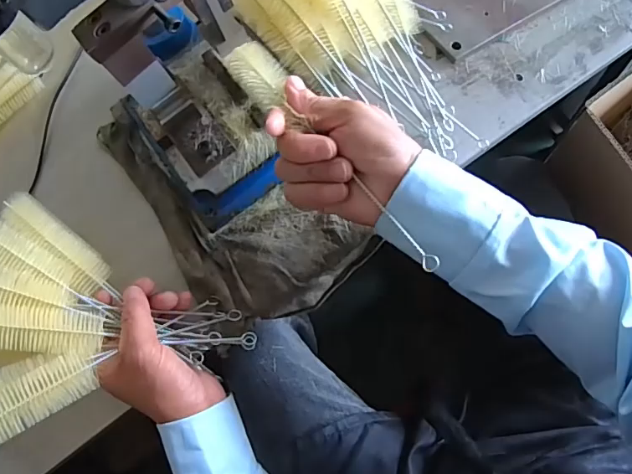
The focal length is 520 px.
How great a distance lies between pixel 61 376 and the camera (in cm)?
33.6

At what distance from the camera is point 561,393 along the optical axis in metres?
0.458

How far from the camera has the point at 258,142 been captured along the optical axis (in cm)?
43.1

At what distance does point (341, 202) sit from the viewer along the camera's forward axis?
14.34 inches

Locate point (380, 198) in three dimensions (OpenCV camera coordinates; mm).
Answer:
(44, -26, 350)

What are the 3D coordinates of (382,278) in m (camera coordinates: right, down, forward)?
(0.143, 0.090, 1.111)

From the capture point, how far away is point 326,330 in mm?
1090

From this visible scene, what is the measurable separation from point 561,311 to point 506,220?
0.074 metres

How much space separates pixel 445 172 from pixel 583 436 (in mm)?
304

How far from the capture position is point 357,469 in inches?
18.21

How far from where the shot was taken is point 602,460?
0.397 metres

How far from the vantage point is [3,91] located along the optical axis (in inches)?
19.71

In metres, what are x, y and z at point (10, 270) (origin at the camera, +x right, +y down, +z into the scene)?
(-0.245, 0.020, 0.361)

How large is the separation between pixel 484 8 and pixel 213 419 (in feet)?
1.510

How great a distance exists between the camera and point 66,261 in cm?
39.5

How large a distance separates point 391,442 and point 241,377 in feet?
0.548

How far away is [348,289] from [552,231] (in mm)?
835
